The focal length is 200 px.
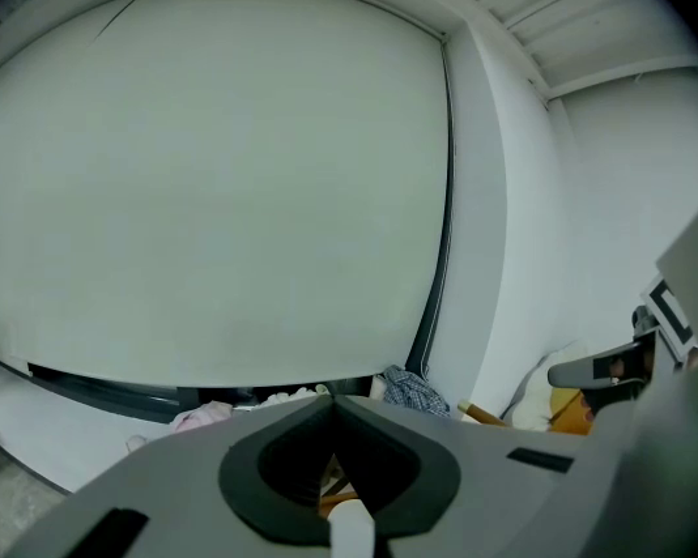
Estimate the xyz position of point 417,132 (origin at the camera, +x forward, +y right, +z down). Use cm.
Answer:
(68.1, 27.4, -57.9)

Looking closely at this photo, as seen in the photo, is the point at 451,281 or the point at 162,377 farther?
the point at 451,281

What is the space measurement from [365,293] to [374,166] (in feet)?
1.383

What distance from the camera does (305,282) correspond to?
1.825ft

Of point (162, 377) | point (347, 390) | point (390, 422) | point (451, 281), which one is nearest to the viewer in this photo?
point (390, 422)

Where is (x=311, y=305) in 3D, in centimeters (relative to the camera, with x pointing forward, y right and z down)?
(57.4, -11.1, 7.8)

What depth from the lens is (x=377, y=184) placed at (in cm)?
62.3

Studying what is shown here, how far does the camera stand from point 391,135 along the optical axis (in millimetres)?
630

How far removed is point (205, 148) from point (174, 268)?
329 millimetres

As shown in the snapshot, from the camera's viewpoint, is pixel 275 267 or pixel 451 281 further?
pixel 451 281

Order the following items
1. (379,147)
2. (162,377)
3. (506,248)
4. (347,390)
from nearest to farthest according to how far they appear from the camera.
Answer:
(162,377)
(506,248)
(379,147)
(347,390)

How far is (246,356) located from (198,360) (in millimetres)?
143

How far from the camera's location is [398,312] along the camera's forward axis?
2.411 feet

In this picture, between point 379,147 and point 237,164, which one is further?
point 379,147

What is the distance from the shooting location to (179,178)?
0.380 meters

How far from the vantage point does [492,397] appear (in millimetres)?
631

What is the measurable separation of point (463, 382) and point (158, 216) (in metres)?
1.057

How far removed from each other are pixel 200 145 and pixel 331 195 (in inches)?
15.33

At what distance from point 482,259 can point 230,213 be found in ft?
2.597

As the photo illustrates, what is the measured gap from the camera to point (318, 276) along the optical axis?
1.876ft

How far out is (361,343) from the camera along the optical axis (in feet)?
2.226

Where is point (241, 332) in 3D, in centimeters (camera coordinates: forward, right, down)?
(48.8, -30.1, 14.6)

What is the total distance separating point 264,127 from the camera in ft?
1.509
